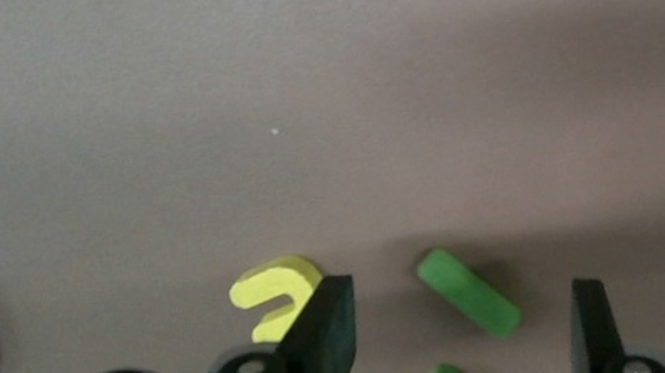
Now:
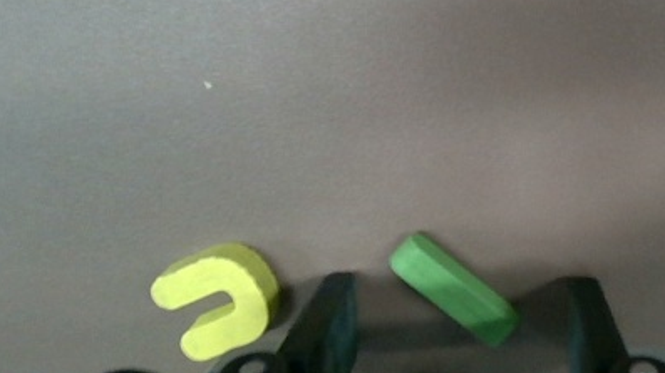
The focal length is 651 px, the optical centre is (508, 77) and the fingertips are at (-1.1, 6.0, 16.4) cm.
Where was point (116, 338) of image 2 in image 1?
[202, 331]
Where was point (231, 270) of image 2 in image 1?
[293, 277]
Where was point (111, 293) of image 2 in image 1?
[196, 295]
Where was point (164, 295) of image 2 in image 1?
[240, 297]
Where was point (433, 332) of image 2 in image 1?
[451, 325]
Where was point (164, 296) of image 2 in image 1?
[240, 298]
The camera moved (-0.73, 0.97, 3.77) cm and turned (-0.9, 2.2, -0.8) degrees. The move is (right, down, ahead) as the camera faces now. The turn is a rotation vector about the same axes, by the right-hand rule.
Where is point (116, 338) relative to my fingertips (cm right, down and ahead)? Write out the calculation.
In image 1: (202, 331)
Lens distortion: small
Corrected for the turn = (202, 331) rotated by (0.9, -2.2, 0.8) degrees = (169, 320)
Shift in x = 169 − 116 = 53 px
Pixels from centre = 169 − 508 = -339 px
Depth = (focal length × move right − pixels from centre × move ahead) ÷ shift = (651 × (-0.73) − (-339) × 3.77) ÷ 53 = (-475.23 − (-1278.03)) ÷ 53 = 802.8 ÷ 53 = 15.1 cm
Right of the camera ≈ -9.2 cm
Down from the camera ≈ 6.2 cm
From the fingertips = (right, down, depth) − fingertips = (-9.2, 6.2, 15.1) − (-1.1, 6.0, 16.4) = (-8.1, 0.2, -1.3) cm
Would closing now pinch that exact spot? no
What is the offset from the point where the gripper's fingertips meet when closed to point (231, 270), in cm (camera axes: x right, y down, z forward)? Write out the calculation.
In image 1: (293, 277)
Lens distortion: small
Corrected for the turn = (293, 277) rotated by (0.9, -2.2, 0.8) degrees = (263, 265)
Shift in x = 263 − 231 = 32 px
Pixels from centre = 263 − 508 = -245 px
Depth = (focal length × move right − pixels from centre × move ahead) ÷ shift = (651 × (-0.73) − (-245) × 3.77) ÷ 32 = (-475.23 − (-923.65)) ÷ 32 = 448.42 ÷ 32 = 14.0 cm
Right of the camera = (x − centre x) × depth ÷ focal length = (231 − 508) × 14.0 ÷ 651 = -6.0 cm
Down from the camera = (y − centre y) × depth ÷ focal length = (270 − 77) × 14.0 ÷ 651 = 4.2 cm
From the fingertips = (right, down, depth) − fingertips = (-6.0, 4.2, 14.0) − (-1.1, 6.0, 16.4) = (-4.9, -1.8, -2.4) cm
Would closing now pinch that exact spot? no
